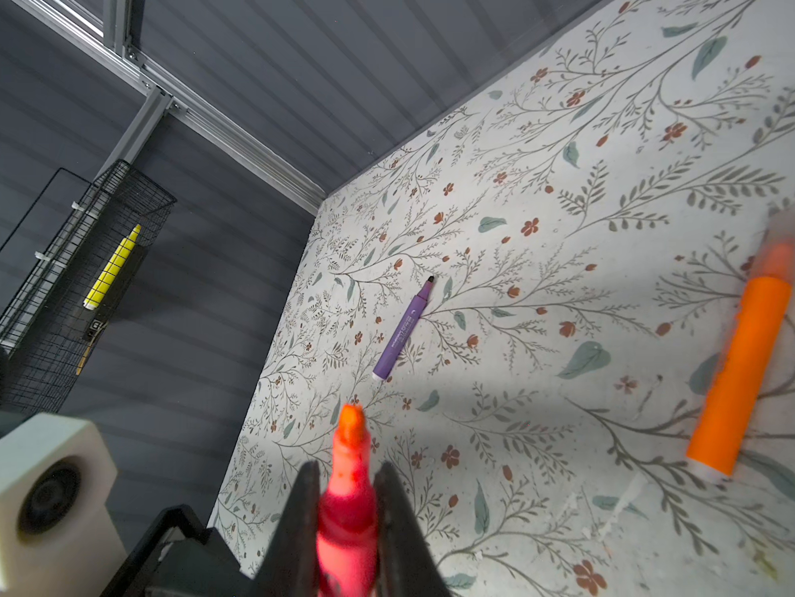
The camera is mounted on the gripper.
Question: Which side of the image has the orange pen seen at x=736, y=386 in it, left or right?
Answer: right

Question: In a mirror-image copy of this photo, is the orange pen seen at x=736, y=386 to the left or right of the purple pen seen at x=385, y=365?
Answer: left

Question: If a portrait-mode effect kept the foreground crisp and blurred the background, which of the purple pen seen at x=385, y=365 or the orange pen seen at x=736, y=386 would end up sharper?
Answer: the orange pen

